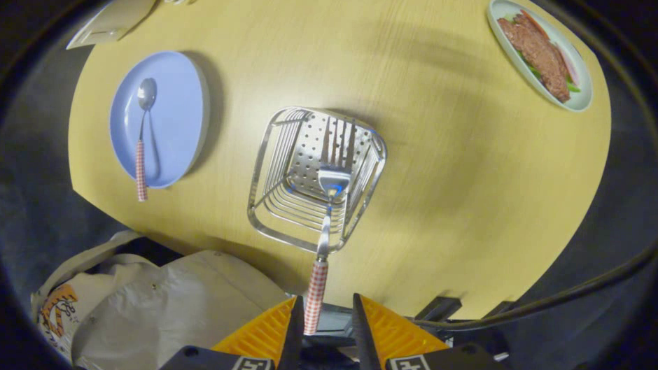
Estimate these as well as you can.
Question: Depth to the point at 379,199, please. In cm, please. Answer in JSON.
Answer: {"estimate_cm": 25.4}

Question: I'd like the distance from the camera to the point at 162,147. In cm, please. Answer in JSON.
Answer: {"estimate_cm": 25.5}

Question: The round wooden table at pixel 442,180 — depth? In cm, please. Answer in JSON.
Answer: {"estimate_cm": 23.3}

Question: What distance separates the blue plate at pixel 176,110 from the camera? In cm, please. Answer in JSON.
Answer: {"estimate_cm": 23.2}

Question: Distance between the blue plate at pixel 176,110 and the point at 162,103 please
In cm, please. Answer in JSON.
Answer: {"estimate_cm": 3.3}

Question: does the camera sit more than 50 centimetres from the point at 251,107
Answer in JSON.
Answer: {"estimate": false}

